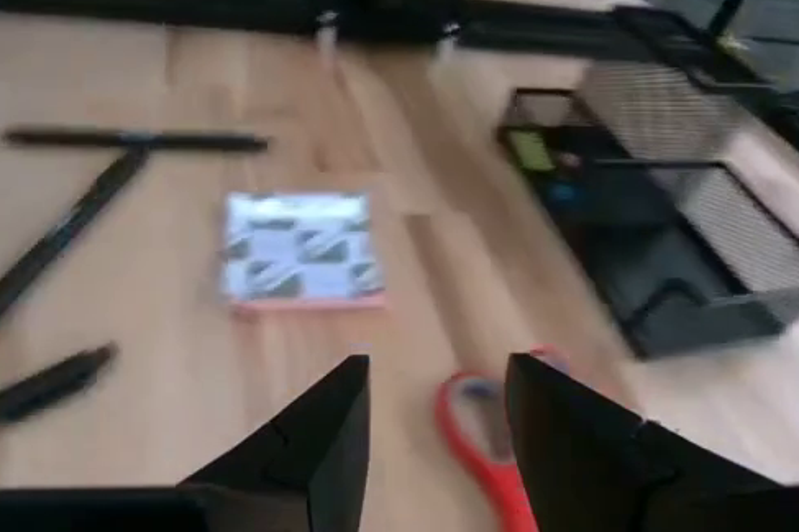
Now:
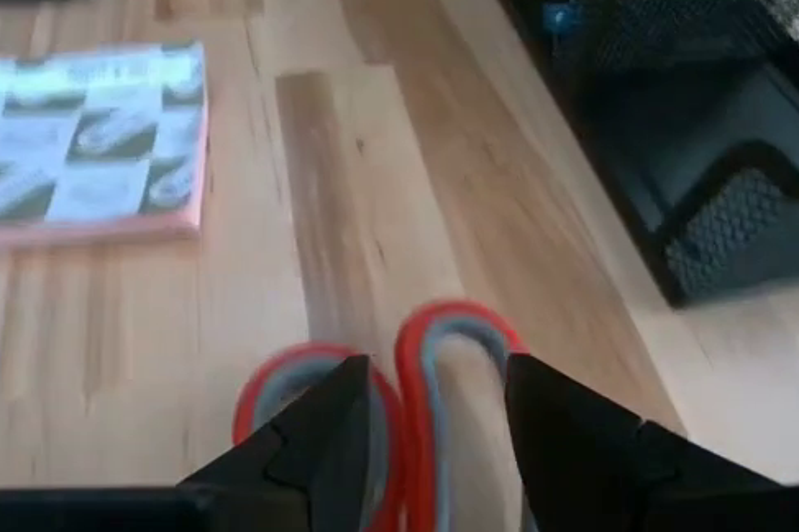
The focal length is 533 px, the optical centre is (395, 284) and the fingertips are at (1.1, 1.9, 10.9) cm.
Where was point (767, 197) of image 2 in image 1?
[684, 305]
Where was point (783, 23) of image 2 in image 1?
[678, 205]
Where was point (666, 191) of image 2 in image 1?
[628, 297]
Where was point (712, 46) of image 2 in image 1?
[642, 214]
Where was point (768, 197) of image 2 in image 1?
[685, 305]
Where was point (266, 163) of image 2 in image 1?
[410, 269]
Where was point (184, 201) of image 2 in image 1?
[378, 289]
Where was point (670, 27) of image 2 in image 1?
[620, 202]
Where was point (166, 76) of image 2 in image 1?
[345, 211]
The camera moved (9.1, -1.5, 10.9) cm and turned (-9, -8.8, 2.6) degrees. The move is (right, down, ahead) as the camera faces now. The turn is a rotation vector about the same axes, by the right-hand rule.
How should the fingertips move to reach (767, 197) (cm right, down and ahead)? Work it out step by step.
In image 1: (684, 305)
Lens distortion: small
With the camera's turn undone = (684, 305) rotated by (9, 8.8, -2.6) degrees = (803, 202)
Shift in x = 803 - 767 = 36 px
Pixels from centre = 803 - 395 = 408 px
Depth = (focal length * move right - pixels from centre * move ahead) / shift = (533 * 9.1 - 408 * 10.9) / 36 = (4850.3 - 4447.2) / 36 = 403.1 / 36 = 11.2 cm
Right of the camera = (x - centre x) * depth / focal length = (767 - 395) * 11.2 / 533 = 7.8 cm
Down from the camera = (y - centre y) * depth / focal length = (197 - 284) * 11.2 / 533 = -1.8 cm
Offset = (right, down, depth) - fingertips = (7.8, -1.8, 11.2) - (1.1, 1.9, 10.9) = (6.7, -3.7, 0.3) cm
Would the fingertips close on that exact spot? no
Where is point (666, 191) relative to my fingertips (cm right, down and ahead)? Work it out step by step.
In image 1: (628, 297)
Lens distortion: small
With the camera's turn undone = (628, 297) rotated by (9, 8.8, -2.6) degrees = (735, 197)
Shift in x = 735 - 666 = 69 px
Pixels from centre = 735 - 395 = 340 px
Depth = (focal length * move right - pixels from centre * move ahead) / shift = (533 * 9.1 - 340 * 10.9) / 69 = (4850.3 - 3706) / 69 = 1144.3 / 69 = 16.6 cm
Right of the camera = (x - centre x) * depth / focal length = (666 - 395) * 16.6 / 533 = 8.4 cm
Down from the camera = (y - centre y) * depth / focal length = (191 - 284) * 16.6 / 533 = -2.9 cm
Offset = (right, down, depth) - fingertips = (8.4, -2.9, 16.6) - (1.1, 1.9, 10.9) = (7.3, -4.8, 5.7) cm
Would the fingertips close on that exact spot? no
